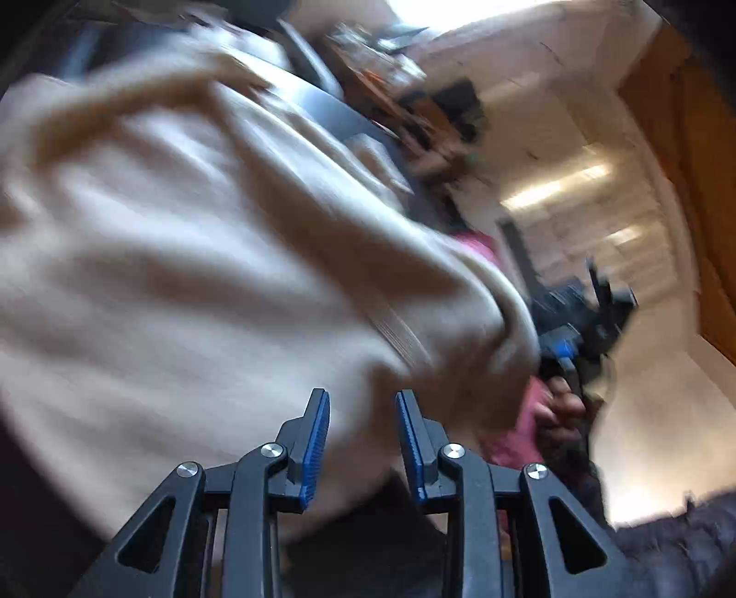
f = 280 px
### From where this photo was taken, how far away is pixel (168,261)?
0.11m

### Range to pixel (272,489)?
0.06m

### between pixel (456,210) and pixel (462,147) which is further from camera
pixel (456,210)

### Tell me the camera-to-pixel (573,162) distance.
1.80m

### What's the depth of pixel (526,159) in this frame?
1.98m

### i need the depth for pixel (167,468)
0.08m

